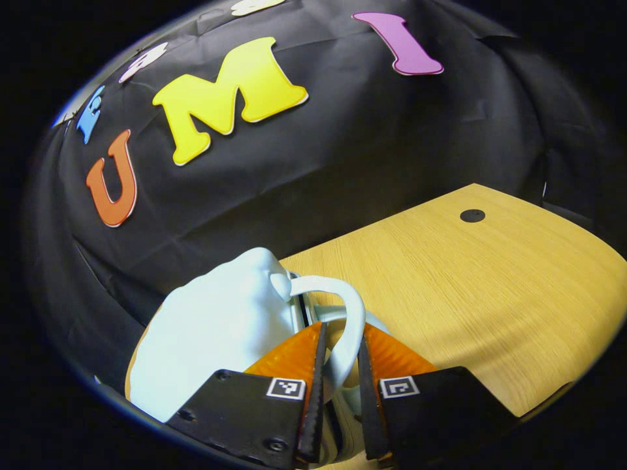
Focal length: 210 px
- Is the spot at [418, 360] or the pale blue hard-shell suitcase seen at [219, 333] the nearer one?
- the spot at [418, 360]
- What's the z-distance of the wooden tabletop seen at [481, 293] from the camera? Roughly is fine. Say it as you would aloud.
- one hundred eighty-six millimetres
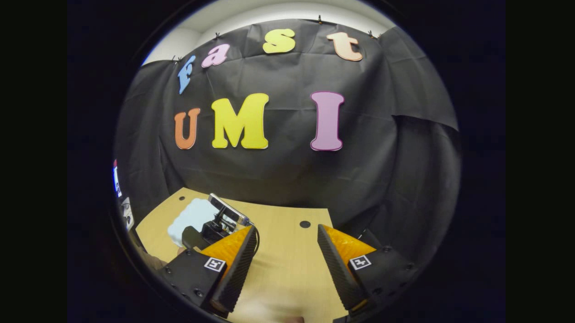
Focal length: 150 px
- Is the bare wooden table seen at [287, 270] or the spot at [168, 122] the nearer one?
- the bare wooden table seen at [287, 270]
- What's the z-distance of the spot at [263, 155] from the camera? Roughly is fine. Say it as you would aloud.
- seven hundred eighty-four millimetres
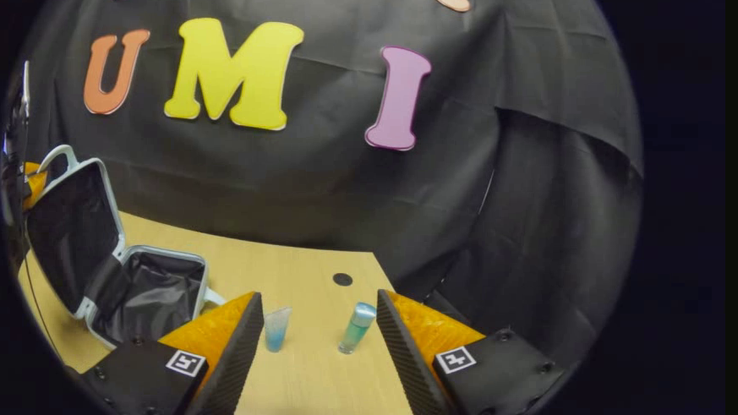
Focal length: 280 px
- Is the spot at [420, 95] or the spot at [269, 336] the nearer one?
- the spot at [269, 336]
- What's the z-distance of the teal bottle seen at [358, 326] from the camera? Roughly is fine. Say it as you would aloud.
- four hundred forty-two millimetres
